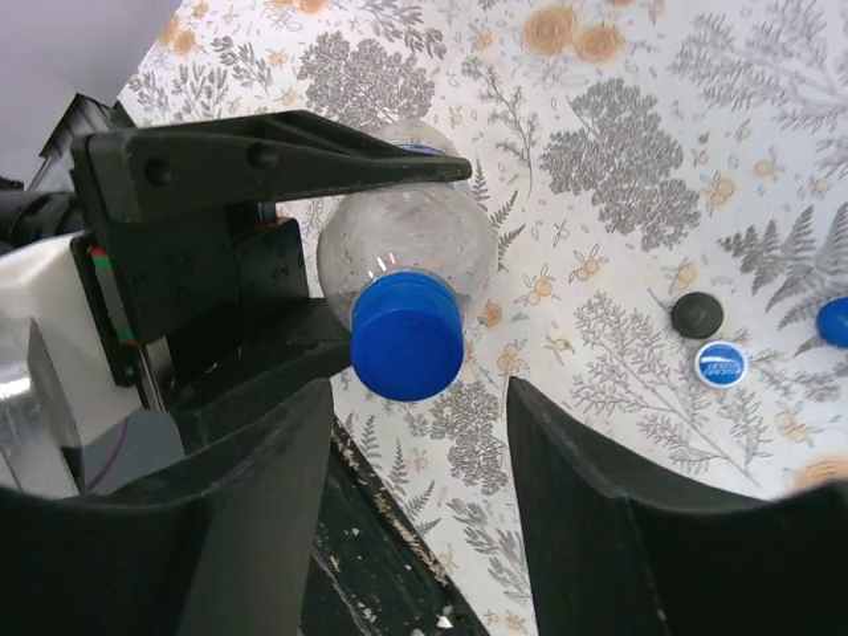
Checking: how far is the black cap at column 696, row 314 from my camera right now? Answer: 32.6 cm
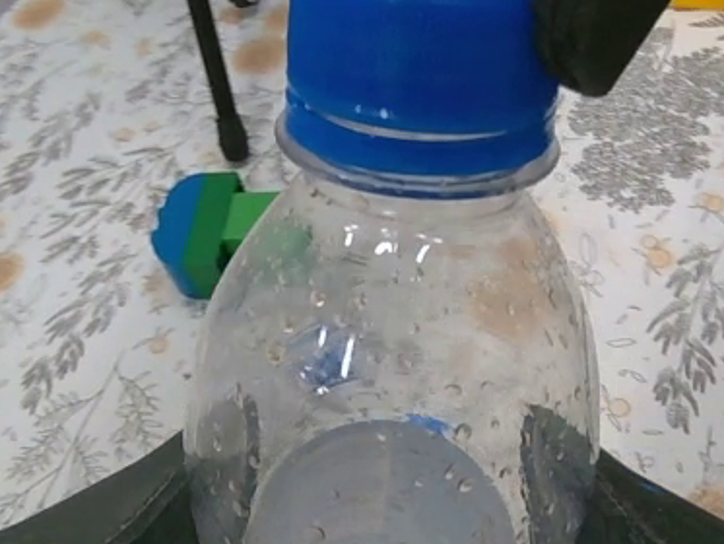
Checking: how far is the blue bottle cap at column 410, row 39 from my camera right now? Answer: 6.9 cm
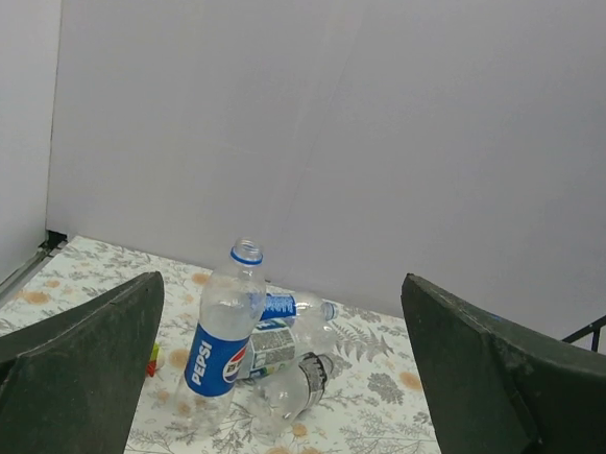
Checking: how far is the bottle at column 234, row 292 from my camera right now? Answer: 38.1 cm
